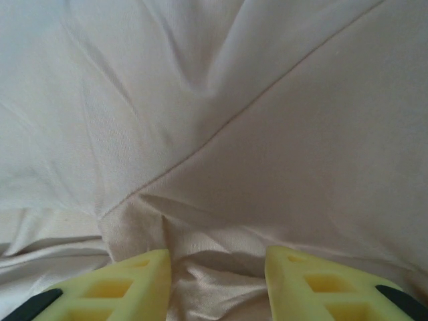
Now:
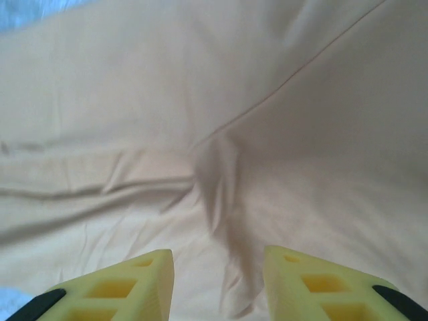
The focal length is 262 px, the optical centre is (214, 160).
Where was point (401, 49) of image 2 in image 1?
[353, 91]
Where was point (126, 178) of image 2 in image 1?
[34, 239]
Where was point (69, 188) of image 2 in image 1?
out of view
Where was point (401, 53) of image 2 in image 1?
[353, 97]
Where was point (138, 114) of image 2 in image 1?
[39, 162]
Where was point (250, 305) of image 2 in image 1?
out of view
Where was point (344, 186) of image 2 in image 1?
hidden
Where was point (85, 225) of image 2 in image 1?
out of view
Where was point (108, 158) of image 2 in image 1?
[7, 215]
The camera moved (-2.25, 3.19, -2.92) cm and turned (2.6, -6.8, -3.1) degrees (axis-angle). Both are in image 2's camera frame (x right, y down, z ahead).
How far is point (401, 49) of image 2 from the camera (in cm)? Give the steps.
In image 1: (353, 91)
Lens distortion: small
Corrected for the turn = (353, 91) rotated by (-2.6, 6.8, 3.1) degrees = (397, 108)
Disparity in y = 108 − 49 = 59 px
Pixels from centre = 108 − 160 = -52 px
Depth = (focal length × move down − pixels from centre × move ahead) / disparity = (262 × 3.19 − (-52) × (-2.92)) / 59 = (835.78 − 151.84) / 59 = 683.94 / 59 = 11.6 cm
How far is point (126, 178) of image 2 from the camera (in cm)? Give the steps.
In image 1: (34, 239)
Lens distortion: small
Corrected for the turn = (34, 239) rotated by (-2.6, 6.8, 3.1) degrees = (71, 238)
Disparity in y = 238 − 178 = 60 px
Pixels from centre = 238 − 160 = 78 px
Depth = (focal length × move down − pixels from centre × move ahead) / disparity = (262 × 3.19 − 78 × (-2.92)) / 60 = (835.78 − (-227.76)) / 60 = 1063.54 / 60 = 17.7 cm
